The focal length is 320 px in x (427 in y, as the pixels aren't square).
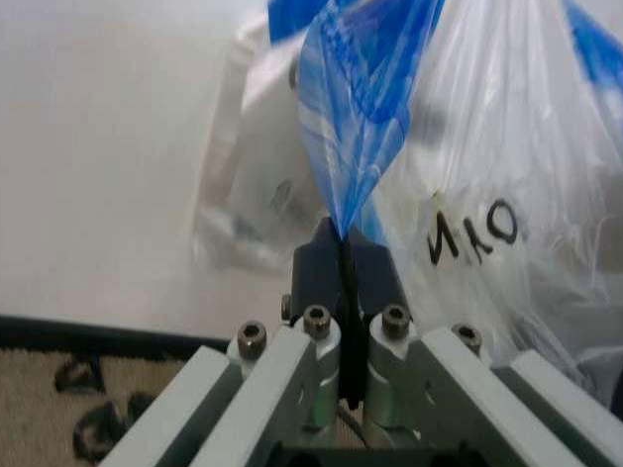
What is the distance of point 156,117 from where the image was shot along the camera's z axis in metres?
0.347

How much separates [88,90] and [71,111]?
0.026 metres

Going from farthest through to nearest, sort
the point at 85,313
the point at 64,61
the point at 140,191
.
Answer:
the point at 85,313 → the point at 140,191 → the point at 64,61

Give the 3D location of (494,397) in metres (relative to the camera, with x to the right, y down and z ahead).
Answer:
(0.036, 0.024, 0.063)

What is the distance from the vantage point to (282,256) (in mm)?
492

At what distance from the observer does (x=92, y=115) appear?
12.98 inches

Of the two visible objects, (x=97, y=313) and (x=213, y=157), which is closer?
(x=213, y=157)

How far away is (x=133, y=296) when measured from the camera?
0.464m

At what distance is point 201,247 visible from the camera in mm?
435

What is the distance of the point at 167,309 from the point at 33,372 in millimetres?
189

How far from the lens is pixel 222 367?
0.076m

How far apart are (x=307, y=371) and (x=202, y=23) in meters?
0.313

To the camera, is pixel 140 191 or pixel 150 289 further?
pixel 150 289

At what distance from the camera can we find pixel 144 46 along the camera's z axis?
1.019 ft

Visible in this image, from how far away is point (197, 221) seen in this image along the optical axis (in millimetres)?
417

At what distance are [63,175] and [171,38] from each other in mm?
173

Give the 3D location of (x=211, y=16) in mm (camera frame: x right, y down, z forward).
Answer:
(-97, -159, 312)

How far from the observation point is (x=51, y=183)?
354mm

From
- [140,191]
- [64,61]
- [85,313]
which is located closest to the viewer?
[64,61]

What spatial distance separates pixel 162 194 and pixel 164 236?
53mm

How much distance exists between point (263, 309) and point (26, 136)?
35.1 centimetres

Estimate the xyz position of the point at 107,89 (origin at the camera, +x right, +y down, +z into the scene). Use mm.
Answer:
(-206, -109, 321)

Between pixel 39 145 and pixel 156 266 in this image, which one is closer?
pixel 39 145
